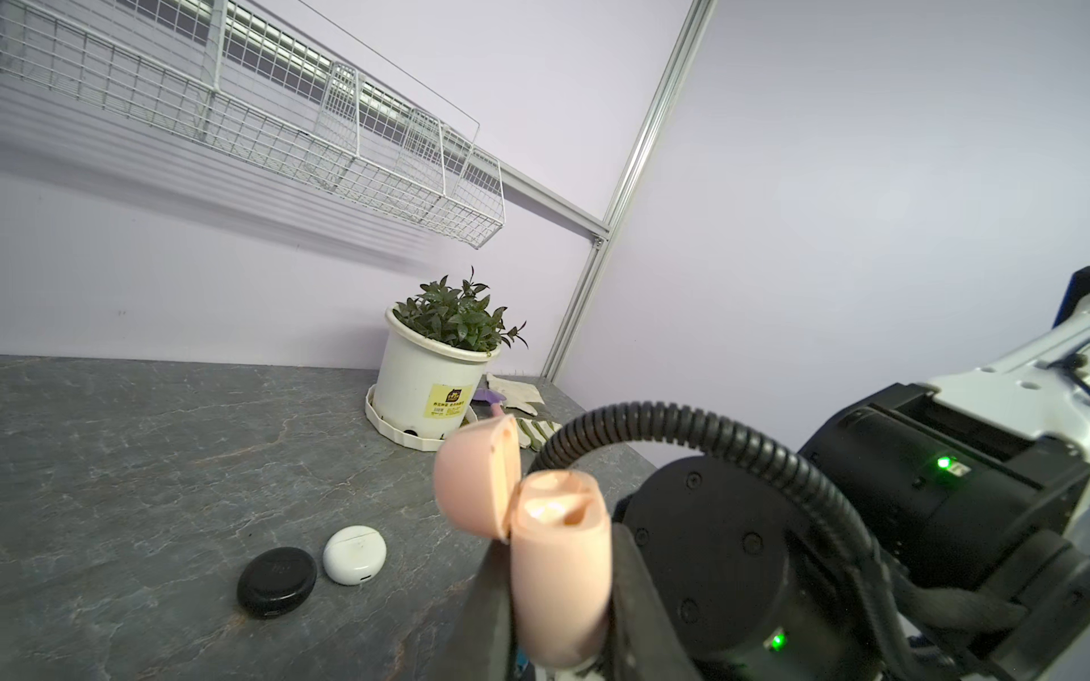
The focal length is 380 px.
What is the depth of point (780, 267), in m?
0.742
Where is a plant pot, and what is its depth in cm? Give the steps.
Position in the image: (429, 374)
Edges: (381, 364), (471, 397)
Size in pixels = sqrt((471 - 381)**2 + (397 - 364)**2) = 96 px
Actual size ~ 12.6 cm
Distance from the camera = focal length * actual size / size in pixels = 380 * 12.6 / 96 = 49.9 cm
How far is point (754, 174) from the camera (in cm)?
79.3
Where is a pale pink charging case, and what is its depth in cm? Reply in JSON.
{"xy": [543, 512], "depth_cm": 7.5}
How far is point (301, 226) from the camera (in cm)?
56.7
